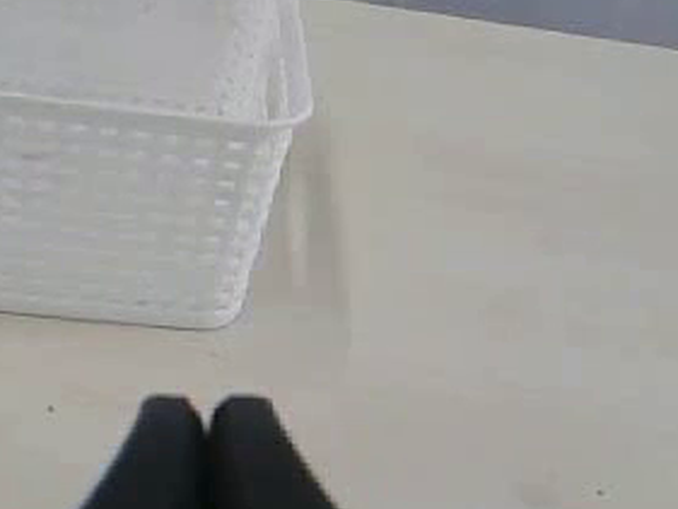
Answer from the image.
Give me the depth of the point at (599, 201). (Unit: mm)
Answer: approximately 549 mm
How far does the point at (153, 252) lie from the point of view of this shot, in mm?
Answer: approximately 392 mm
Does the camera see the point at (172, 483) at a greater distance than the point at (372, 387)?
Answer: no
